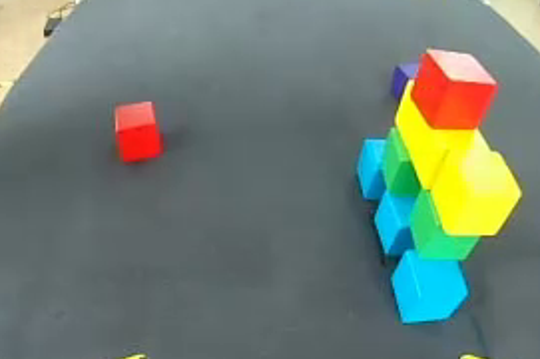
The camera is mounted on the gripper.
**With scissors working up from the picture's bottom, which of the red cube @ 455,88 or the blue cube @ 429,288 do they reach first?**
the blue cube

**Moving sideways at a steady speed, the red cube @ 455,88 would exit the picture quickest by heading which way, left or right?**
right

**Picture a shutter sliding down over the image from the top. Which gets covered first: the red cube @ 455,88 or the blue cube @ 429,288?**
the red cube

